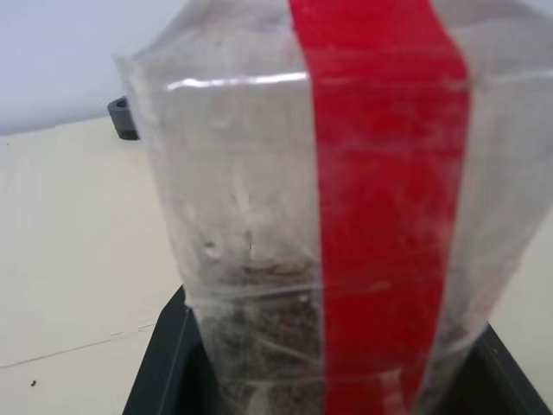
What distance is the spot at (74, 343) from the camera at? Measure in metres.
Answer: 0.175
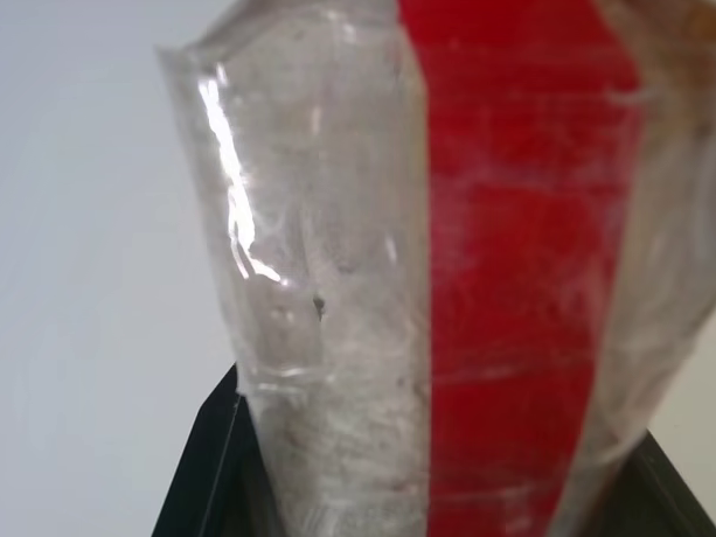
What distance is the spot at (646, 457) from the camera at? Measure in metres.
Answer: 0.070
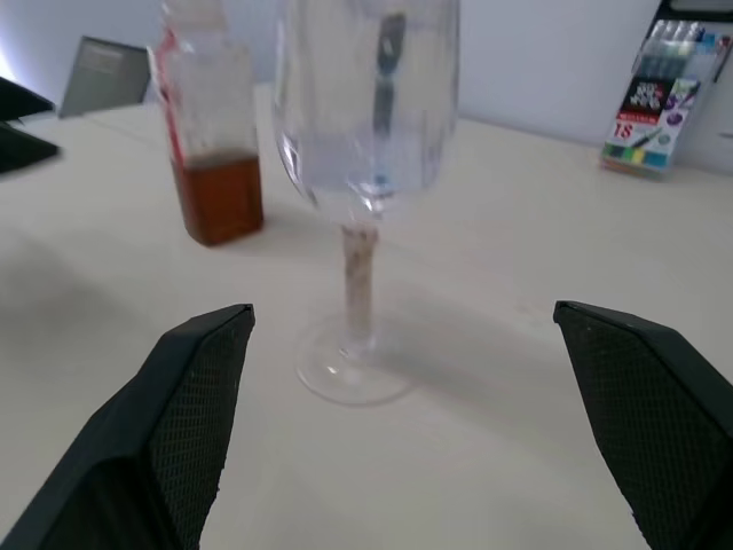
What distance is the spot at (133, 383) from the camera at? Measure in metres.
Answer: 0.065
